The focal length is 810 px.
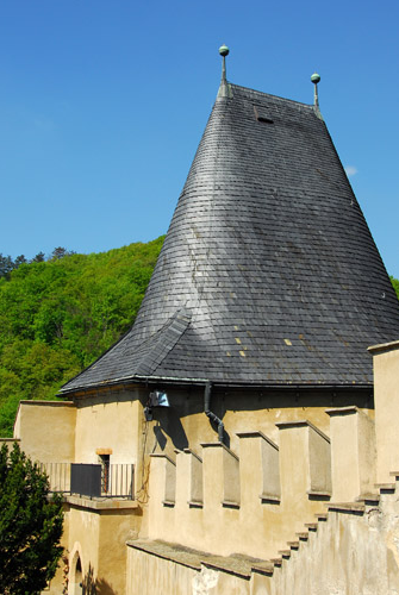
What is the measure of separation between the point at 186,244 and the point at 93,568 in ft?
21.7

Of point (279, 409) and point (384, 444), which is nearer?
point (384, 444)

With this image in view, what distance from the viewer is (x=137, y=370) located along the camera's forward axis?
13886 millimetres

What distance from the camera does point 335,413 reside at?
8009mm

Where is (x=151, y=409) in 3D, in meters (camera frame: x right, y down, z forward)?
(-0.82, 1.94, 13.97)

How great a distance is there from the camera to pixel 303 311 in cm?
1605

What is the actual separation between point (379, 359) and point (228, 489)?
4047 millimetres

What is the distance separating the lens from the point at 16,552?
41.3 feet

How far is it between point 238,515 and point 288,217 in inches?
341

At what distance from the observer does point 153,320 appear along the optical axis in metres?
16.1

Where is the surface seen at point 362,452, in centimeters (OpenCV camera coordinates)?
(152, 145, 755)

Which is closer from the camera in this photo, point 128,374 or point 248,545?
point 248,545

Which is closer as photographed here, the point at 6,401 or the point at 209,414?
the point at 209,414

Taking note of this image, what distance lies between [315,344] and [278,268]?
1987 millimetres

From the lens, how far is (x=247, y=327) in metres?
15.3

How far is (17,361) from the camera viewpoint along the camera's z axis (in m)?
51.2

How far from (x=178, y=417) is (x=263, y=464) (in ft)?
15.2

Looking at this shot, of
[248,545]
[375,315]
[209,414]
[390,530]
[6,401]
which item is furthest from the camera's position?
[6,401]

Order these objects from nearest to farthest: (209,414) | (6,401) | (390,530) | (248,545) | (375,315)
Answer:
1. (390,530)
2. (248,545)
3. (209,414)
4. (375,315)
5. (6,401)

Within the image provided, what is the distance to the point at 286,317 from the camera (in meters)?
15.8

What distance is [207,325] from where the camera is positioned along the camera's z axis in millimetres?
15280

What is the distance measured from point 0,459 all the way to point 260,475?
16.2 feet

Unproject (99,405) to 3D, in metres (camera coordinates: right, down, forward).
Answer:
(-1.99, 2.14, 16.12)
